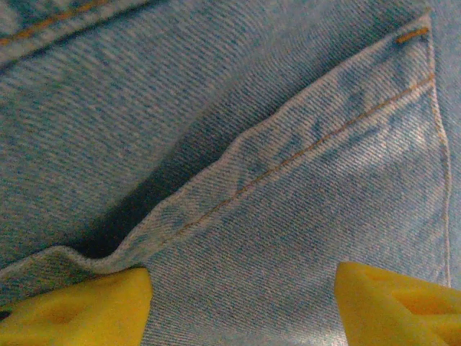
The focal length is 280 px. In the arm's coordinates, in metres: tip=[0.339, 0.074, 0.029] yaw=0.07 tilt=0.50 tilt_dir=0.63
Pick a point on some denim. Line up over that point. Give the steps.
Denim: at (327, 178)
Where the gripper would land: (226, 265)
Offset right in the picture ≈ 0.028 m
Offset up in the picture ≈ 0.033 m
Picture right, in the arm's axes = (cos(yaw), sin(yaw)) = (cos(0.07), sin(0.07)) = (0.998, 0.070)
Picture up, in the arm's axes = (-sin(yaw), cos(yaw)) = (-0.070, 0.998)
Move = offset right * picture right + offset up * picture up = 0.028 * (0.998, 0.070) + 0.033 * (-0.070, 0.998) = (0.026, 0.035) m
Target = tip + move = (0.339, 0.074) + (0.026, 0.035) = (0.365, 0.109) m
Distance to move = sqrt(0.026^2 + 0.035^2) = 0.044 m
Lined up to begin with (within 0.02 m)? 0.044 >= 0.02, so no
